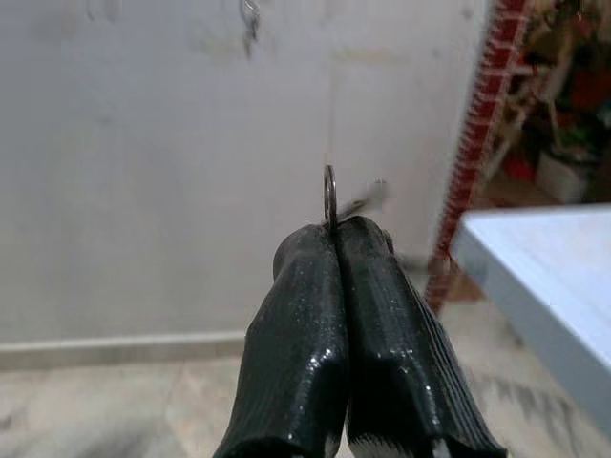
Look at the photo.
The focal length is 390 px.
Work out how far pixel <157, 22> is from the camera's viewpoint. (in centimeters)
Roughly 74.2 cm from the viewpoint.
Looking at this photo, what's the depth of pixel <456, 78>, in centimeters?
81.6 cm from the camera.
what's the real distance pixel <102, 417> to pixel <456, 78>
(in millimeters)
Roughly 1134 mm in a straight line.
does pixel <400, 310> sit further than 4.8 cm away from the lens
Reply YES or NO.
YES
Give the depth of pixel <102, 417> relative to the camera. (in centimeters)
Roughly 93.4 cm from the viewpoint.
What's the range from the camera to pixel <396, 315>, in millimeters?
Approximately 61 mm.
